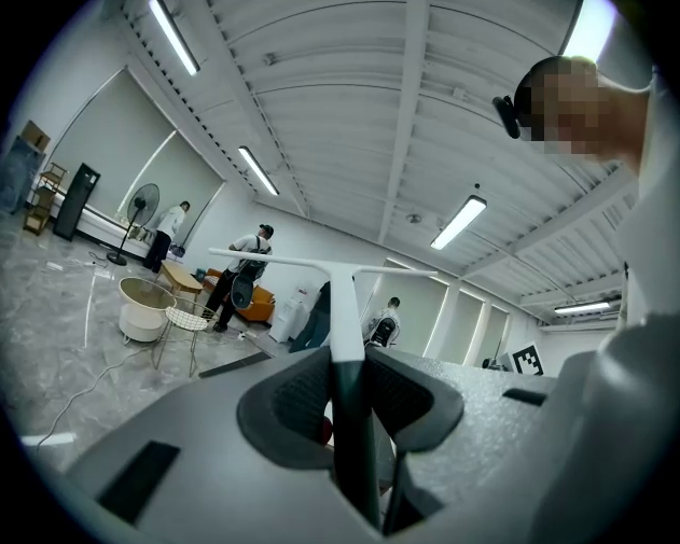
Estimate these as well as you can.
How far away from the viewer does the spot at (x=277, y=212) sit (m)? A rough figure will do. 3.99 m.
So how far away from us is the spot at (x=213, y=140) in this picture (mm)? 2298 mm.
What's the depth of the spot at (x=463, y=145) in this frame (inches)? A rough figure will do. 39 in.
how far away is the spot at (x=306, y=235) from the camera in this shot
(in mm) 3730 mm.
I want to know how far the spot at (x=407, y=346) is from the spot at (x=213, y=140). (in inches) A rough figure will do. 230 in.
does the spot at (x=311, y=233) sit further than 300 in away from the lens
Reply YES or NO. NO.
